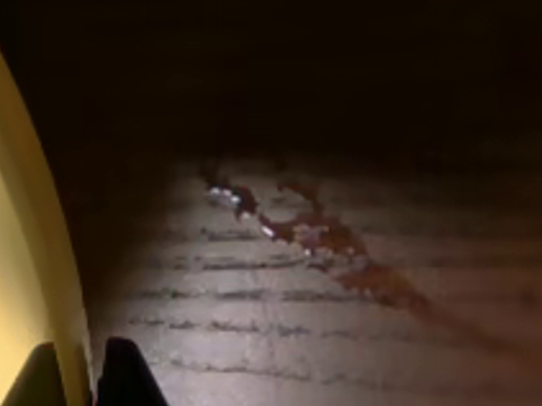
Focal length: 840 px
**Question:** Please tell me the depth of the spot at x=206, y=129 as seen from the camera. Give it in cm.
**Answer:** 10.8cm

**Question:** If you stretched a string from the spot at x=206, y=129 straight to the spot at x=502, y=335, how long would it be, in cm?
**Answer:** 4.5cm

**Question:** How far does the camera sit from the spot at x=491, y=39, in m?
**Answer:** 0.102m

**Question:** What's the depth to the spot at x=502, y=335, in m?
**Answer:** 0.117m

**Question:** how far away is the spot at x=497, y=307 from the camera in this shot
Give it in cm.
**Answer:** 11.6cm

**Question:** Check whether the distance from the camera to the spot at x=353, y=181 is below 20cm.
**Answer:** Yep

